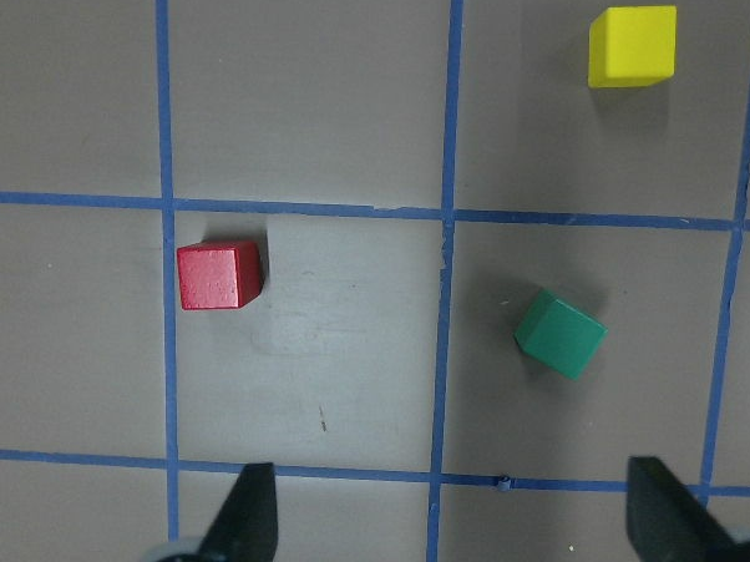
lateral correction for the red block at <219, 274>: Left.
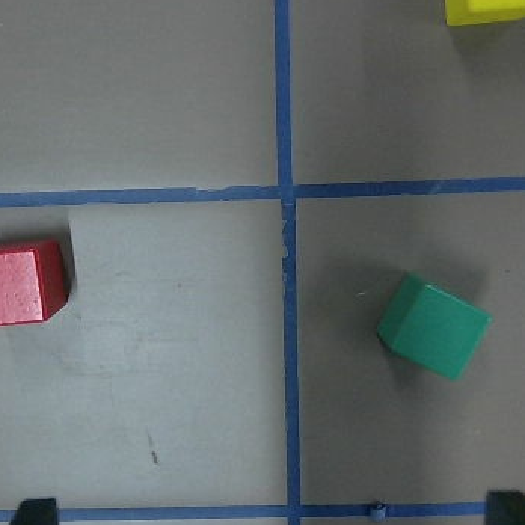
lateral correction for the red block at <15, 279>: Left.
